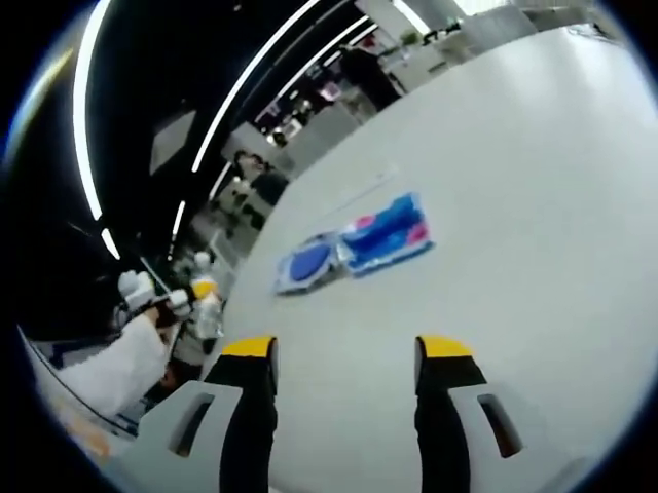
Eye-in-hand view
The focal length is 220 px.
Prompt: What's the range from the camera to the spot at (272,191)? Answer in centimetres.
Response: About 364.5cm.

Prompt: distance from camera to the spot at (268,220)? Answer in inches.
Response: Close to 39.9in.

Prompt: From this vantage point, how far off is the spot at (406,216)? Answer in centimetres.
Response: Depth: 26.7cm.

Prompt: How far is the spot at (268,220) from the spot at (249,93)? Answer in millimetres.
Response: roughly 4484mm

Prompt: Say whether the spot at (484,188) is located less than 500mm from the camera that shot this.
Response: Yes

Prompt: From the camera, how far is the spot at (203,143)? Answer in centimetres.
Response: Roughly 359.4cm.

